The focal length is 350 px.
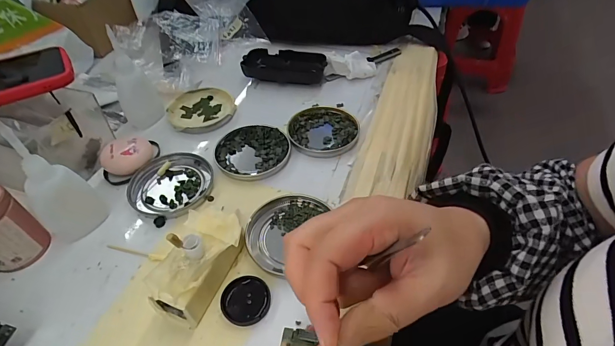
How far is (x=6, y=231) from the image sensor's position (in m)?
0.266

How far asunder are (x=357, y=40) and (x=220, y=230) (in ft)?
1.568

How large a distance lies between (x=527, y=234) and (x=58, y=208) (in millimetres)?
351

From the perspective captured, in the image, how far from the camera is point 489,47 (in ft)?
6.690

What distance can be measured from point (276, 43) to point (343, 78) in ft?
0.467

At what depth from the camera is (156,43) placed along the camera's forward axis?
1.723ft

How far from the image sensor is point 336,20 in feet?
1.886

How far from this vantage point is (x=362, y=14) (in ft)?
1.794

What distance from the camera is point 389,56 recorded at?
0.505m

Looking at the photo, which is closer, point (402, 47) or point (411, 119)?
point (411, 119)

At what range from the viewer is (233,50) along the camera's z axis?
20.77 inches

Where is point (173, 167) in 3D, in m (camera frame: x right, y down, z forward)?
(-0.139, -0.006, 0.362)

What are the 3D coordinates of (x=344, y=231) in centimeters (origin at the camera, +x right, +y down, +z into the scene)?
(1.9, 3.0, 17.7)

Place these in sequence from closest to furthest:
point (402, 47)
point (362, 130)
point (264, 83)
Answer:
1. point (362, 130)
2. point (264, 83)
3. point (402, 47)

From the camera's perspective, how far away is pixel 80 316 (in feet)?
0.848

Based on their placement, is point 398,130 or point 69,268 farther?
point 398,130

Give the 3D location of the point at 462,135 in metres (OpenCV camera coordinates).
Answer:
(0.763, -0.186, 1.710)

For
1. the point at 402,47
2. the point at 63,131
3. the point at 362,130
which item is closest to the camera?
the point at 63,131

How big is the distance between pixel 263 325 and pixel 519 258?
176 millimetres

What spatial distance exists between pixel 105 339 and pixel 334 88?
14.07 inches

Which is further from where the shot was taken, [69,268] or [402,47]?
[402,47]

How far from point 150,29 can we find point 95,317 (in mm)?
460

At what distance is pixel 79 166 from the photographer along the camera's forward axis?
0.349 metres
